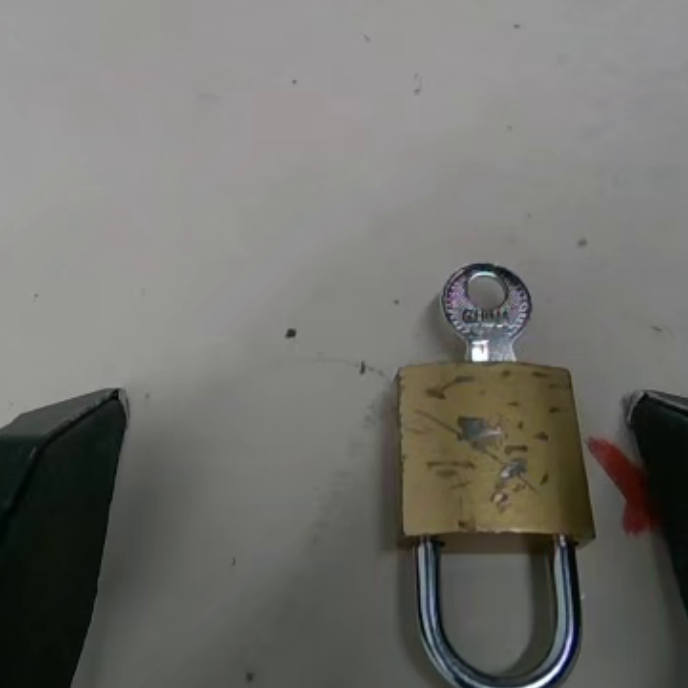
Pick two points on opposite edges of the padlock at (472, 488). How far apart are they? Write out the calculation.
Actual size ≈ 2.2 cm
Edges: (402, 499), (583, 471)
Size in pixels = √((583 − 402)² + (499 − 471)²) = 183 px
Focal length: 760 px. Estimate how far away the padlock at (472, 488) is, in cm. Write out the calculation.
Distance = focal length × actual size / size in pixels = 760 × 2.2 / 183 = 9.1 cm
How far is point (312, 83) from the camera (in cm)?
12.9
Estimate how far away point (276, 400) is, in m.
0.105
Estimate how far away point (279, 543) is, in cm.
9.6
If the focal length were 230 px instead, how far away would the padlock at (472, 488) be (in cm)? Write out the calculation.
Distance = focal length × actual size / size in pixels = 230 × 2.2 / 183 = 2.8 cm
